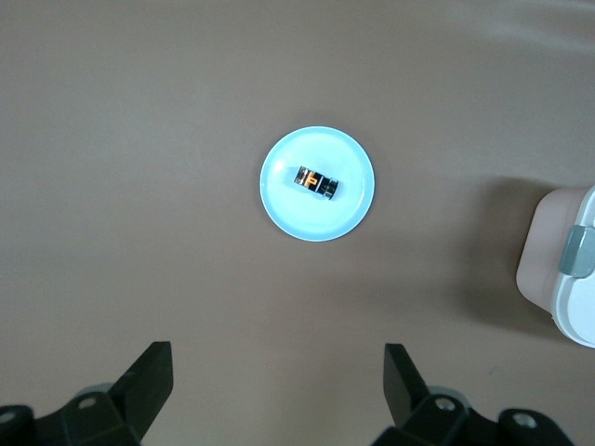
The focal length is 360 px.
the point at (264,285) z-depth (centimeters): 62.1
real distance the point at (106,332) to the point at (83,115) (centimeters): 37.4
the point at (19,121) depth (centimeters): 59.6
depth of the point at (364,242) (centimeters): 61.2
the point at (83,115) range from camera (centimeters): 59.4
